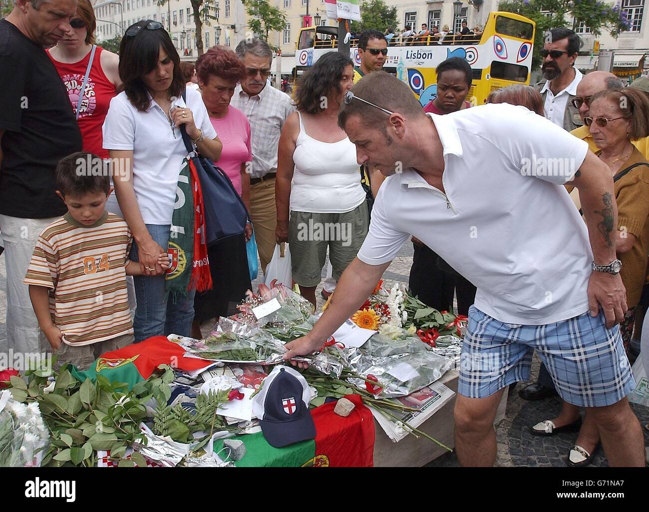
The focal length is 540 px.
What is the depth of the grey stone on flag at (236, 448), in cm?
206.4
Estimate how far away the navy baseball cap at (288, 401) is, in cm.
223.0
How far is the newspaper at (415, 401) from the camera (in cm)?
250.8
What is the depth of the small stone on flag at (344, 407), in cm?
234.4
